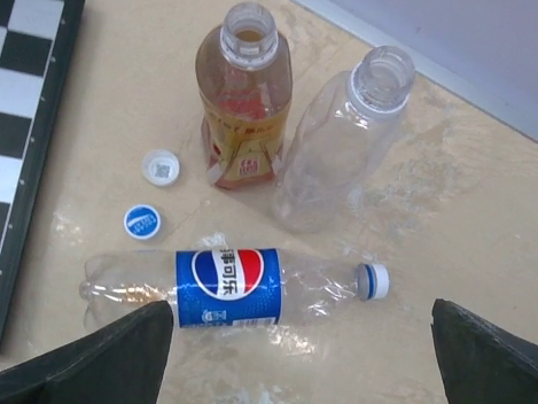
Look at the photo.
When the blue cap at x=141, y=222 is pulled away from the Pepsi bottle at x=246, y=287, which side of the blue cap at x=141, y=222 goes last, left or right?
Right.
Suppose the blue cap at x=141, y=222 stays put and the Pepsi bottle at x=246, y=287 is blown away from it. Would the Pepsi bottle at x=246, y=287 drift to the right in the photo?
Yes.
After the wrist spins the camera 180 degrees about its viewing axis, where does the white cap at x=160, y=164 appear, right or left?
Right.
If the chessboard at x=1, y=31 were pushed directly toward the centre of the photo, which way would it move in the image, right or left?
Right.
